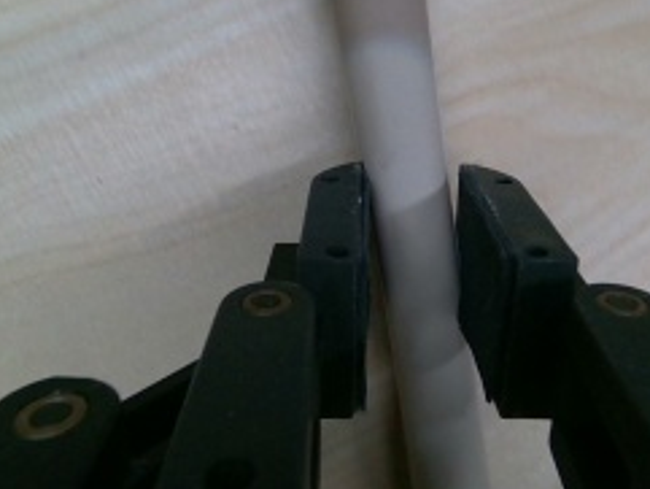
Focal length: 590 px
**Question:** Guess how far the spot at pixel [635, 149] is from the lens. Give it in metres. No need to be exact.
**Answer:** Its depth is about 0.12 m.

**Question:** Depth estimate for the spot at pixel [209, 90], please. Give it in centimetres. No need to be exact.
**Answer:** It's about 11 cm away.

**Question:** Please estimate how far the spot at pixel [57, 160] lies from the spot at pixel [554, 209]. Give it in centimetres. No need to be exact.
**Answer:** 10 cm

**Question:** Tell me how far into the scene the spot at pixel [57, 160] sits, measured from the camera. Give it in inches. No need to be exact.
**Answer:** Depth: 4 in.

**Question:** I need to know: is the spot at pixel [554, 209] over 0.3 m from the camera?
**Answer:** no

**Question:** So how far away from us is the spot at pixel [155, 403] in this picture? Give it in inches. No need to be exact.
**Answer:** Looks like 3 in.

